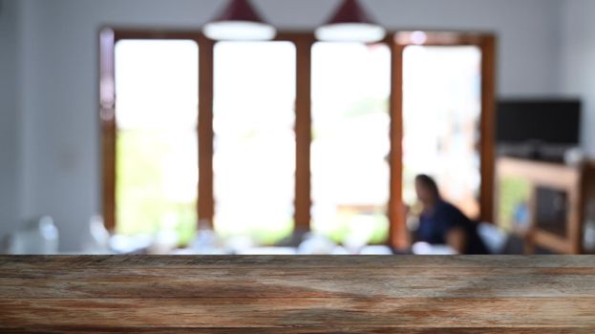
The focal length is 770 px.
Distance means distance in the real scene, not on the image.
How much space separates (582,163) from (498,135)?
1.30 metres

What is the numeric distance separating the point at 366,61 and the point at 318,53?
1.23ft

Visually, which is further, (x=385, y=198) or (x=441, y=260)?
(x=385, y=198)

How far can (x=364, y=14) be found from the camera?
11.1 ft

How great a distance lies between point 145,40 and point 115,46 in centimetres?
23

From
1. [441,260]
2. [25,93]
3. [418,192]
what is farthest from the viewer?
[25,93]

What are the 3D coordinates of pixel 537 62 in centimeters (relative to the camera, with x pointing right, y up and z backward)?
(181, 79, -579)

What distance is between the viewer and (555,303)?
329 millimetres

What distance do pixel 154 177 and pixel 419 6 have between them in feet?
7.66

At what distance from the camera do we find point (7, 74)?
16.0 feet

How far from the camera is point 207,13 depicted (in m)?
5.54

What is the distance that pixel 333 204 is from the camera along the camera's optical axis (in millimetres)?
5840

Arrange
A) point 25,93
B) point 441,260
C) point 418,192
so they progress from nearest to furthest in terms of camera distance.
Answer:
point 441,260, point 418,192, point 25,93

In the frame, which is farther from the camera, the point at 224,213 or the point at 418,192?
the point at 224,213

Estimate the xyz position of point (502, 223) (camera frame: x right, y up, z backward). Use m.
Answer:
(1.53, -0.42, -5.73)

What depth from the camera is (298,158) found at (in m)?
5.75

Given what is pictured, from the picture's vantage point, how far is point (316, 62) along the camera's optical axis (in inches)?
225

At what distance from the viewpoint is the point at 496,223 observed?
5.96 m

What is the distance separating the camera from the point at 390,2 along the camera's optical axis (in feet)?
18.3

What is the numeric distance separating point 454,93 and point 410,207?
94cm

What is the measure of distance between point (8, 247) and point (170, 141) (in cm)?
209

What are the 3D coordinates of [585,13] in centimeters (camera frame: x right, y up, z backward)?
(200, 106, -530)

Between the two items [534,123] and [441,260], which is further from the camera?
[534,123]
